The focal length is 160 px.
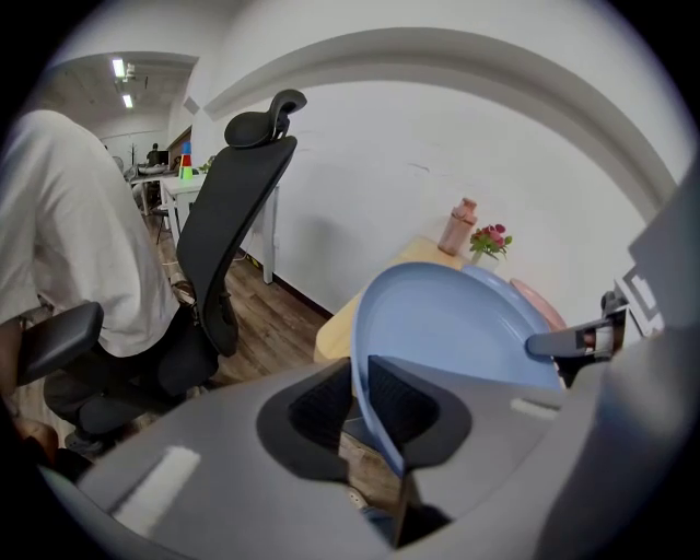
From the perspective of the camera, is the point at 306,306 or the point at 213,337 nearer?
the point at 213,337

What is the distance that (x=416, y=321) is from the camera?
16.9cm

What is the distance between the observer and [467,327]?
18.0 cm

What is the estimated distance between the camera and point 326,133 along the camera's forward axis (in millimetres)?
629

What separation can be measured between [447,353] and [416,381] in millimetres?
116

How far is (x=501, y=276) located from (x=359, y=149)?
0.77m

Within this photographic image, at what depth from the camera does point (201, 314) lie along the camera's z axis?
0.28 meters

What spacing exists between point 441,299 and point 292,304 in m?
1.09

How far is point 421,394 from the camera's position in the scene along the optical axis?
6.2 centimetres

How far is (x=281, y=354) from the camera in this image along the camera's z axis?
2.758 feet

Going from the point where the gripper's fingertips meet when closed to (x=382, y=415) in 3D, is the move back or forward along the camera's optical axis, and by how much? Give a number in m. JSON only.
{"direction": "back", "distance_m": 0.023}

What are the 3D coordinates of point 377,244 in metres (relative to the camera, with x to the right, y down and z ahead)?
(0.112, -0.149, 0.716)

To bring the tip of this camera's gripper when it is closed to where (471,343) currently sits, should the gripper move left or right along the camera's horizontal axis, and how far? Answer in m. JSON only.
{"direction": "right", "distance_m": 0.138}

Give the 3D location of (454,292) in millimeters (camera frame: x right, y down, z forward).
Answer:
(132, 19, 193)

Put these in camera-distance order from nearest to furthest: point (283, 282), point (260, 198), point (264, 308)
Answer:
point (260, 198) → point (264, 308) → point (283, 282)

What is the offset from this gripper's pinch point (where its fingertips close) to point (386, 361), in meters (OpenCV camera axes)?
(0.014, 0.001, -0.012)

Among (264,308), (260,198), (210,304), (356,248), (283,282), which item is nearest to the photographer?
(260,198)

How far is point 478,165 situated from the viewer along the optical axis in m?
0.41

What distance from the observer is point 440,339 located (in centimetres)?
16.5

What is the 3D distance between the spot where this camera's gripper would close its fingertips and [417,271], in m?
0.12

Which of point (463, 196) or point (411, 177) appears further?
point (411, 177)

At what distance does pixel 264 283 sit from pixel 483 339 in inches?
54.06

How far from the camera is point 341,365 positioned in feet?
0.32

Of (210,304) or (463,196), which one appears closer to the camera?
(210,304)

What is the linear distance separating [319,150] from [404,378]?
93.0cm

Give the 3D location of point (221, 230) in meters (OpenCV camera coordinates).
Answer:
(-0.283, -0.103, 0.291)

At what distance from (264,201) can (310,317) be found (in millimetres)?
908
